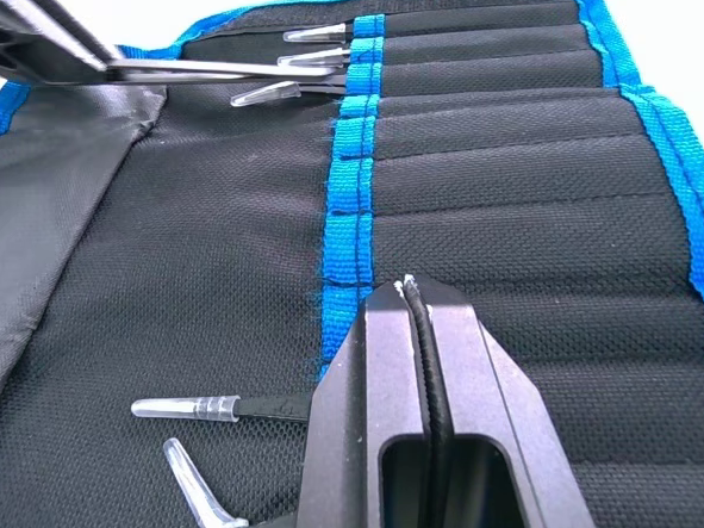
1. Please tell me the depth of the point at (658, 280) as seen from the camera. Answer in inches. Number only.
3.8
2. please estimate depth for the point at (394, 48)
Answer in inches. Number only.
6.6
3. Estimate the camera's range to the point at (596, 119). Answer in inches. Number only.
5.0
